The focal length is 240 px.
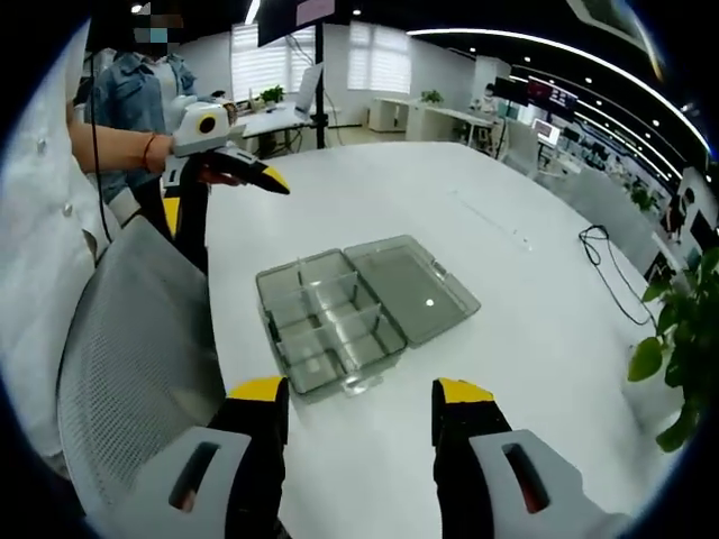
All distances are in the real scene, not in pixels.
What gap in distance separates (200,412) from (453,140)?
4.48m

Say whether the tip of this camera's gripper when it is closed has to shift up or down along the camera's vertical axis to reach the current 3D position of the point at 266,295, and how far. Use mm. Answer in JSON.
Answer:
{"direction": "up", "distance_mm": 37}

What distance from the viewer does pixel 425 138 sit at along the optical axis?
3241mm

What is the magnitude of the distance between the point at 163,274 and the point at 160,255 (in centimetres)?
2.7

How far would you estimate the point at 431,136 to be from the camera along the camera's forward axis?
324.7cm

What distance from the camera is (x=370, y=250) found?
329mm

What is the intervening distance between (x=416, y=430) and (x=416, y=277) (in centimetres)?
18.7

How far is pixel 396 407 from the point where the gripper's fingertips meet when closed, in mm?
114

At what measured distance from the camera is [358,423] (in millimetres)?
197

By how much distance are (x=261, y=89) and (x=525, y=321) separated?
16.623 ft

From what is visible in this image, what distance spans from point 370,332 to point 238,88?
5040mm

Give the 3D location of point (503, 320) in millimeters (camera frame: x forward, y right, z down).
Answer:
(285, 200, 63)

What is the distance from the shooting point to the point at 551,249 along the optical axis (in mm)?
417

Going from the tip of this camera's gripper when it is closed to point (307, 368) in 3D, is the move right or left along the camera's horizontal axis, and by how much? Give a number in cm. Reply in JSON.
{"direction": "left", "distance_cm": 6.0}

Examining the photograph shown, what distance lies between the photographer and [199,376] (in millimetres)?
218

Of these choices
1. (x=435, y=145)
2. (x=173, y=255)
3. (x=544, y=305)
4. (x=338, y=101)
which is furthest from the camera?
(x=338, y=101)

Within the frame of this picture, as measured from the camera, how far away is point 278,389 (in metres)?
0.09

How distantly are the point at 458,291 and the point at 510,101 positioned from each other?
364.7 cm

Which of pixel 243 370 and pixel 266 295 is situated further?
pixel 266 295

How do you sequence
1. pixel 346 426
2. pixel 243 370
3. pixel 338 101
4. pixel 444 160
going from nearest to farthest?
pixel 346 426 < pixel 243 370 < pixel 444 160 < pixel 338 101

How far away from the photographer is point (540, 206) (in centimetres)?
58.9

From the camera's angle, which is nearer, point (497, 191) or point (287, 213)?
point (287, 213)

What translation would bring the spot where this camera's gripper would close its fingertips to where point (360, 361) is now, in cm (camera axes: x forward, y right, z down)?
(11.9, -0.4, 3.0)

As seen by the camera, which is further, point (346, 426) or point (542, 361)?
point (542, 361)

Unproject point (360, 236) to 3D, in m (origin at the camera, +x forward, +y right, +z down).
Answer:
(0.403, 0.000, -0.067)

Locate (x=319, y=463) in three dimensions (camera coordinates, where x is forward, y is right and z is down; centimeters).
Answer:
(16.6, -3.7, 17.1)

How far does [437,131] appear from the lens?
10.566ft
